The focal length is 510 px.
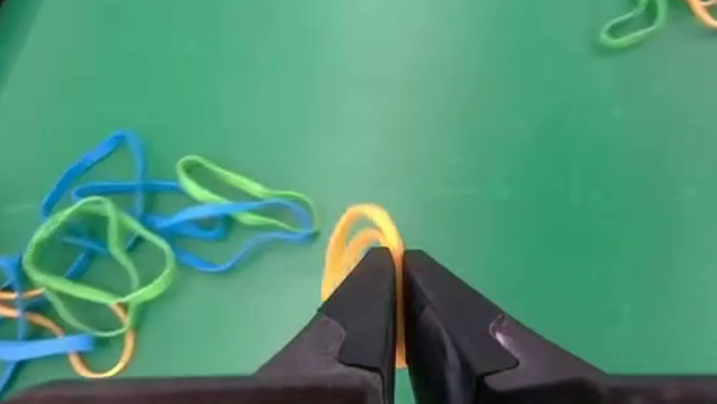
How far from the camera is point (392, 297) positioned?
83 millimetres

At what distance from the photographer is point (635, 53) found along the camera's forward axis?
266 mm

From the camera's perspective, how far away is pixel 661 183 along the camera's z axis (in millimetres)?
244

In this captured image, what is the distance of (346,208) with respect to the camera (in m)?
0.249

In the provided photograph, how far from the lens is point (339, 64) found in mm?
274

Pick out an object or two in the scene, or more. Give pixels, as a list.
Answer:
- yellow rubber band [362, 233]

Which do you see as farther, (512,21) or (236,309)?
(512,21)

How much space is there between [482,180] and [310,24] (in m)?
0.131

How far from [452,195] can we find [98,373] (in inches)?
7.29

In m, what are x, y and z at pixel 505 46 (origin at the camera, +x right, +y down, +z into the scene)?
(0.080, -0.085, 0.272)

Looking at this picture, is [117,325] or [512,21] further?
[512,21]

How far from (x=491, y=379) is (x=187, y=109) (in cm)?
24.9

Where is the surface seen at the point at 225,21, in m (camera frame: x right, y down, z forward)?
(-0.077, -0.105, 0.288)

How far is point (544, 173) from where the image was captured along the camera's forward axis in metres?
0.248

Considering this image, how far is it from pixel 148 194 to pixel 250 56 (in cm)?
9.3

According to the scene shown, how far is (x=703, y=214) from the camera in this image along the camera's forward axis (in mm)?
238

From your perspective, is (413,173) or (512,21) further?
(512,21)

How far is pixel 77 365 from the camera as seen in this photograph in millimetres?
229
